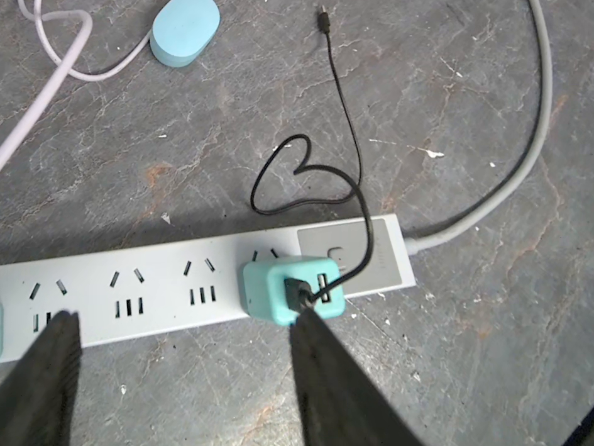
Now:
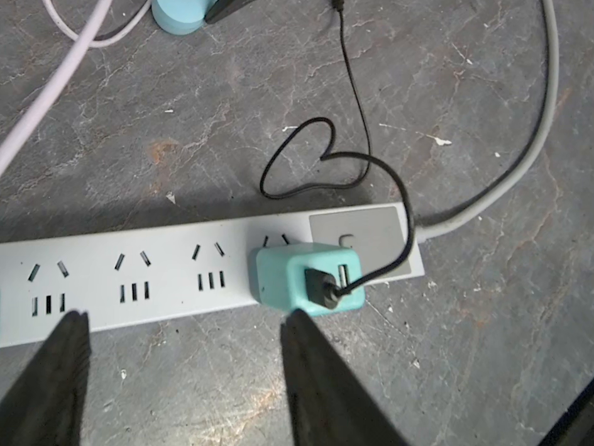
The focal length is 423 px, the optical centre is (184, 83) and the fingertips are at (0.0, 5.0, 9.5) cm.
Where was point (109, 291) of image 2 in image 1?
[104, 307]
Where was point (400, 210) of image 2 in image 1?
[389, 222]
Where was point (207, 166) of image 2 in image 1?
[200, 187]
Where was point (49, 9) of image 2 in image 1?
[47, 47]
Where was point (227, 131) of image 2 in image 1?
[219, 153]
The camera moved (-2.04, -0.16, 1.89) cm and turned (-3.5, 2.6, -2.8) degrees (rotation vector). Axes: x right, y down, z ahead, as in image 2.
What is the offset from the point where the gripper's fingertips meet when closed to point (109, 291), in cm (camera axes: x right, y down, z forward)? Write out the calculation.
Same point in image 1: (104, 307)
Lens distortion: small
Without the rotation = (104, 307) rotated by (3.5, -2.6, 2.8) degrees = (77, 272)
Parallax in x = 77 − 109 = -32 px
Pixels from centre = 77 − 184 = -107 px
Depth = (focal length × move right − pixels from centre × move ahead) ÷ parallax = (423 × (-2.04) − (-107) × 1.89) ÷ (-32) = (-862.92 − (-202.23)) ÷ (-32) = -660.69 ÷ (-32) = 20.6 cm
Right of the camera ≈ -3.7 cm
Down from the camera ≈ 9.5 cm
Offset = (right, down, depth) − fingertips = (-3.7, 9.5, 20.6) − (0.0, 5.0, 9.5) = (-3.7, 4.5, 11.1) cm
Between the fingers? no
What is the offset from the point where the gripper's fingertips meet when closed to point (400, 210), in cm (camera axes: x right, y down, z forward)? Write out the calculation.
Same point in image 1: (389, 222)
Lens distortion: small
Without the rotation = (389, 222) rotated by (3.5, -2.6, 2.8) degrees = (356, 200)
Parallax in x = 356 − 400 = -44 px
Pixels from centre = 356 − 184 = 172 px
Depth = (focal length × move right − pixels from centre × move ahead) ÷ parallax = (423 × (-2.04) − 172 × 1.89) ÷ (-44) = (-862.92 − 325.08) ÷ (-44) = -1188 ÷ (-44) = 27.0 cm
Right of the camera ≈ 13.8 cm
Down from the camera ≈ 7.6 cm
Offset = (right, down, depth) − fingertips = (13.8, 7.6, 27.0) − (0.0, 5.0, 9.5) = (13.8, 2.6, 17.5) cm
Between the fingers? no
